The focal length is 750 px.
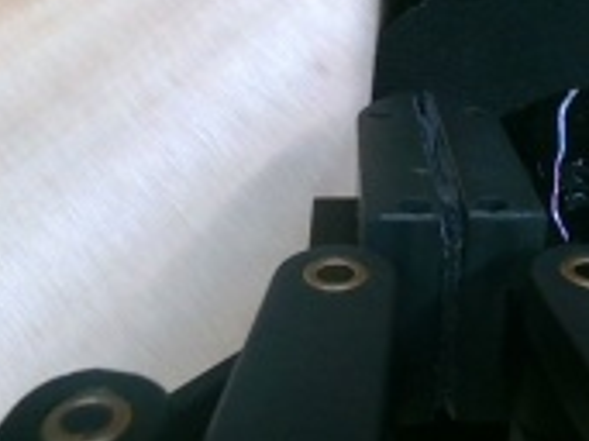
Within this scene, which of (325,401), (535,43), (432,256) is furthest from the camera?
(535,43)

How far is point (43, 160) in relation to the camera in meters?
0.119

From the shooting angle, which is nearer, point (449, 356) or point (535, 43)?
point (449, 356)

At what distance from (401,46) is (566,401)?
64mm

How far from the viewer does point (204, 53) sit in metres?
0.123

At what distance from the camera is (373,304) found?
0.237 ft

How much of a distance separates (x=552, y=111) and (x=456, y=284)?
0.119 feet

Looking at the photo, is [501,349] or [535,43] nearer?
[501,349]

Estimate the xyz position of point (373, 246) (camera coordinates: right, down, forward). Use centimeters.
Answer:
(0.9, 0.3, 8.3)

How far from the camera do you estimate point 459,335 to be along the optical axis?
8.5 cm

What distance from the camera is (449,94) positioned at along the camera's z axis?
0.352 feet

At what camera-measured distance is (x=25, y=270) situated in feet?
0.378

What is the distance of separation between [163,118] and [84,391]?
6.2cm

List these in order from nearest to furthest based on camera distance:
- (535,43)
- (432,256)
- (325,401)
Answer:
(325,401)
(432,256)
(535,43)

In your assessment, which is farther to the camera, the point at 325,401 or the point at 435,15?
the point at 435,15

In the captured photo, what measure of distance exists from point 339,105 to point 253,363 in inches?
2.50

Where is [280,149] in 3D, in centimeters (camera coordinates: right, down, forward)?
(-0.2, -1.1, 11.8)

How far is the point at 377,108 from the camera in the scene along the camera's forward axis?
0.379 ft

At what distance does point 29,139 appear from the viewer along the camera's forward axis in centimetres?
12.0

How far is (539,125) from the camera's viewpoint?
105 millimetres

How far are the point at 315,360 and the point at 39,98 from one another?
77 millimetres

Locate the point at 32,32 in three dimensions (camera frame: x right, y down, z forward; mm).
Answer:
(-42, -31, 125)
